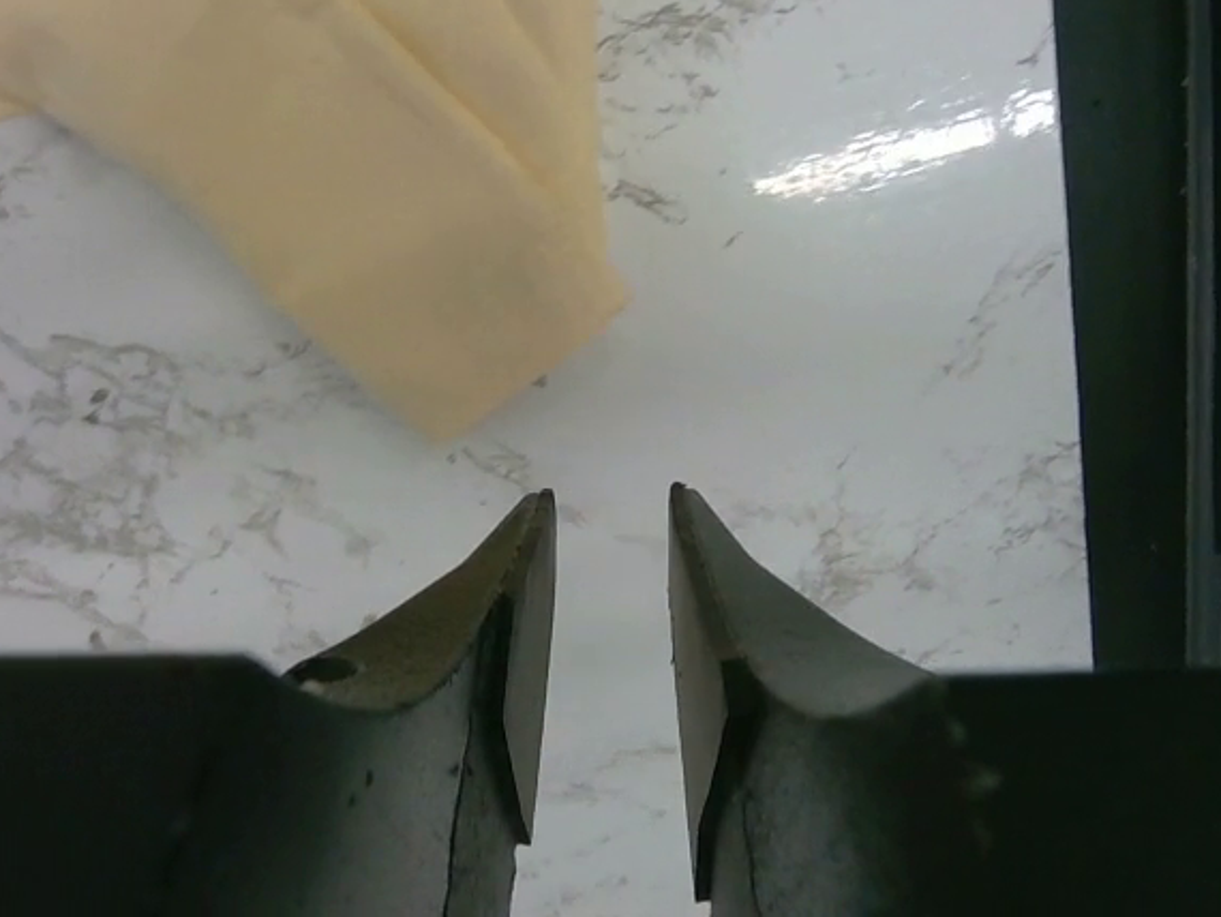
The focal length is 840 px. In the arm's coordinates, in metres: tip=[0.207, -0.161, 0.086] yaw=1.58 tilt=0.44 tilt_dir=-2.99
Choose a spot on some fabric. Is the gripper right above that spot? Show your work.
Fabric: pixel (345, 71)
Going straight down, the gripper lands at: (631, 349)
Offset right in the picture ≈ -0.065 m
Offset up in the picture ≈ 0.069 m
Picture right, in the arm's axes = (cos(yaw), sin(yaw)) = (cos(1.58), sin(1.58)) = (-0.009, 1.000)
Picture up, in the arm's axes = (-sin(yaw), cos(yaw)) = (-1.000, -0.009)
Move = offset right × picture right + offset up × picture up = -0.065 × (-0.009, 1.000) + 0.069 × (-1.000, -0.009) = (-0.068, -0.066) m
New position = tip + move = (0.207, -0.161) + (-0.068, -0.066) = (0.139, -0.227) m
Distance to move = √((-0.068)² + (-0.066)²) = 0.095 m
Lined up (within 0.02 m)? 0.095 ≥ 0.02, so no
